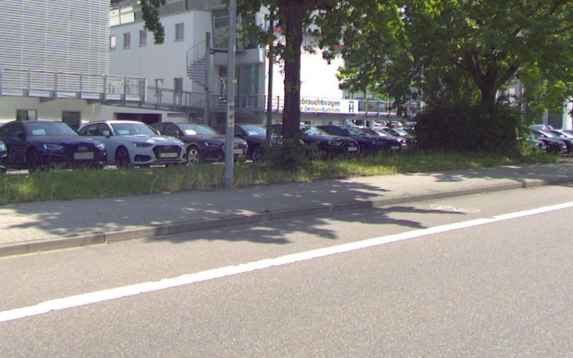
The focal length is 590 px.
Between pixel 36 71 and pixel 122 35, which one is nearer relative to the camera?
pixel 36 71

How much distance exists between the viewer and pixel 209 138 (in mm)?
16706

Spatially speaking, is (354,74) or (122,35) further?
(122,35)

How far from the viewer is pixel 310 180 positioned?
1334 centimetres

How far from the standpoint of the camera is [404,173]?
628 inches

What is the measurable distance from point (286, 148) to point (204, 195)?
4778 millimetres

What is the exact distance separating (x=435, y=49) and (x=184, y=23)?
22974mm

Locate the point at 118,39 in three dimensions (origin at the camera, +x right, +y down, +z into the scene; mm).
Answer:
(-14321, -11445, 47797)

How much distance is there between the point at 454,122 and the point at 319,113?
1995 centimetres

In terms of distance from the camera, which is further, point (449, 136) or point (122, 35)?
point (122, 35)

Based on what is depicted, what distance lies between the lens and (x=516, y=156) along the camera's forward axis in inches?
906

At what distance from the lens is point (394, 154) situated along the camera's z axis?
1999cm

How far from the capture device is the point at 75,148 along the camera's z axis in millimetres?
13256

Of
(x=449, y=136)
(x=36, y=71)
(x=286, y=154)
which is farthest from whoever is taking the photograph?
(x=36, y=71)

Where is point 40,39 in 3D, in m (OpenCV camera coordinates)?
(-12.44, -6.76, 27.84)

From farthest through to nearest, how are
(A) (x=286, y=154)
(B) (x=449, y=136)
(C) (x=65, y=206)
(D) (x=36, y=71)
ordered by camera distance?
(D) (x=36, y=71), (B) (x=449, y=136), (A) (x=286, y=154), (C) (x=65, y=206)

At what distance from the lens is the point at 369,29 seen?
16.9 m

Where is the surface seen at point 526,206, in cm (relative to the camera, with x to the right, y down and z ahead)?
(441, 46, 1191)

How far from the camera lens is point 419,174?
16039 mm

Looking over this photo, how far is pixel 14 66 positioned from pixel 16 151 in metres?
15.5

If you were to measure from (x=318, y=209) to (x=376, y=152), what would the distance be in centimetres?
951

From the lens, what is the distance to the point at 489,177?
16.1m

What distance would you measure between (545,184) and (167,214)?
11.8m
